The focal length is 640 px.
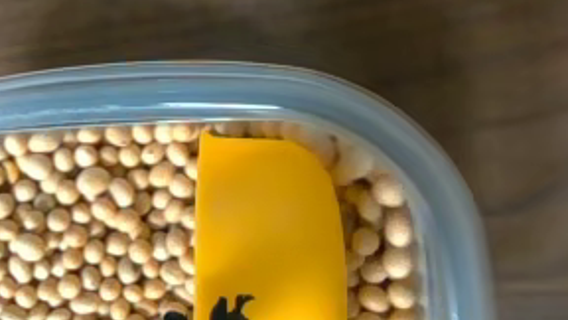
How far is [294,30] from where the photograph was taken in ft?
0.640

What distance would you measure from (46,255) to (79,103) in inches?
1.86

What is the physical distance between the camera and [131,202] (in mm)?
164

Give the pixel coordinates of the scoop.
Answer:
(271,255)

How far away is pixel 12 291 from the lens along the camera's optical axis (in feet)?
0.524

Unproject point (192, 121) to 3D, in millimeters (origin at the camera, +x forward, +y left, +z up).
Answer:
(136, 20, 8)

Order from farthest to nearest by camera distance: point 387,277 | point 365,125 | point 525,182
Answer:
point 525,182 → point 387,277 → point 365,125

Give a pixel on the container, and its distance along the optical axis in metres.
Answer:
(448, 245), 0.129 metres

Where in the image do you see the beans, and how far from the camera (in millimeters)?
(32,283), 162 millimeters

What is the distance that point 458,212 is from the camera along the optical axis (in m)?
0.129

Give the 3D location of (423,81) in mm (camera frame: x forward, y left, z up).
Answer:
(192, -39, 23)

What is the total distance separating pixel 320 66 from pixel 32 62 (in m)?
0.099

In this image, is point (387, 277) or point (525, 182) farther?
point (525, 182)

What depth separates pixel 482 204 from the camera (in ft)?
0.642

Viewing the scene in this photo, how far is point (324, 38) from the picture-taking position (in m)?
0.194

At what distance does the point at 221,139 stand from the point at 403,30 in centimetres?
7.3

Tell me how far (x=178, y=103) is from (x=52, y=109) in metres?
0.031

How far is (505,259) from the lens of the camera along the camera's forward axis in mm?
198

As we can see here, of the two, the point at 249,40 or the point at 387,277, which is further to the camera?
the point at 249,40

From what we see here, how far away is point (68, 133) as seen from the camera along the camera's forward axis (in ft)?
0.519
